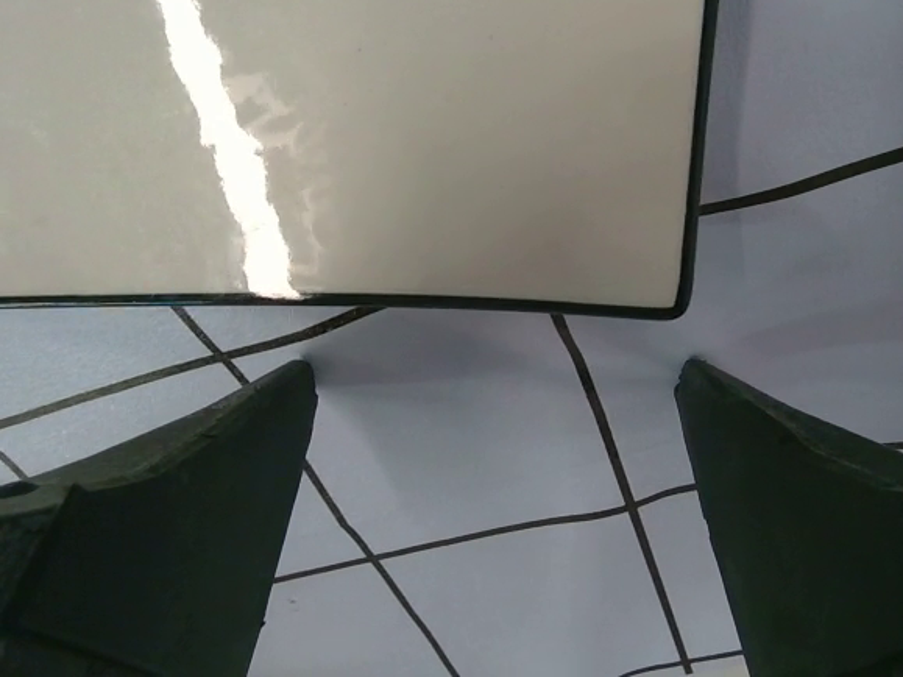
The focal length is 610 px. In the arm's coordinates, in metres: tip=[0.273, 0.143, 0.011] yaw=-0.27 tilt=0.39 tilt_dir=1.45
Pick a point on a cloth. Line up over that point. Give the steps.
Cloth: pixel (499, 443)
Where the gripper would land: (497, 361)
Error right in the image: about 0.000 m
Error up in the image: about -0.028 m
Image right, in the arm's axes = (cos(yaw), sin(yaw)) = (cos(-0.27), sin(-0.27)) = (0.964, -0.267)
Image up, in the arm's axes = (-sin(yaw), cos(yaw)) = (0.267, 0.964)
Move = error right * image right + error up * image up = 0.000 * (0.964, -0.267) + (-0.028) * (0.267, 0.964) = (-0.007, -0.027) m
Goal = tip + move = (0.273, 0.143) + (-0.007, -0.027) = (0.266, 0.116) m
Length of the move = sqrt((-0.007)^2 + (-0.027)^2) = 0.028 m
Lined up already (within 0.02 m)? 0.028 >= 0.02, so no
